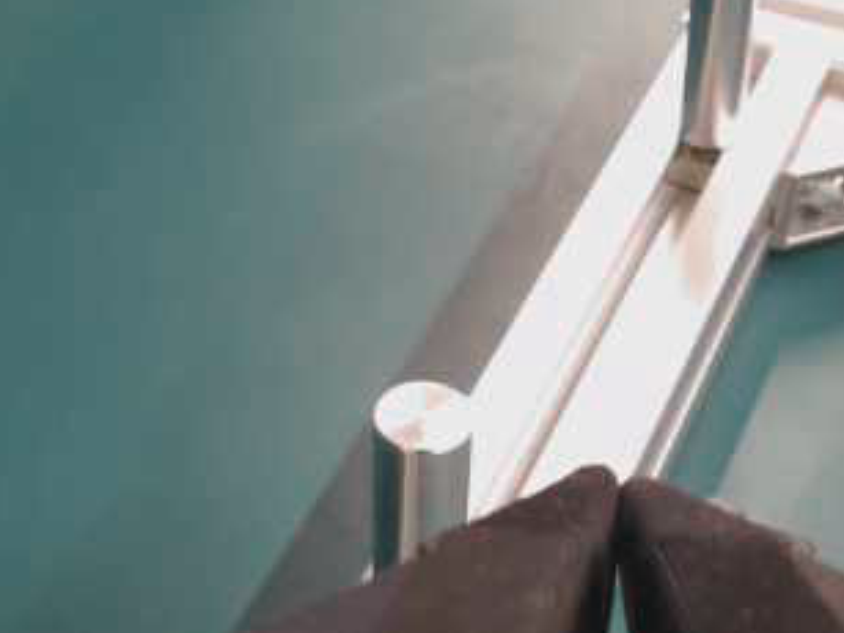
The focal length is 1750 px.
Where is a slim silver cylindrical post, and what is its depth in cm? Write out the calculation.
Position in the image: (422, 425)
Edge pixels: (375, 475), (469, 478)
Apparent size = sqrt((469 - 375)^2 + (478 - 475)^2) = 94 px
Real size: about 1.1 cm
Distance from the camera = focal length * real size / apparent size = 1750 * 1.1 / 94 = 20.5 cm
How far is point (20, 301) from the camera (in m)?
0.33
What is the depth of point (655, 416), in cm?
28.5
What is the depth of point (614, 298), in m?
0.30
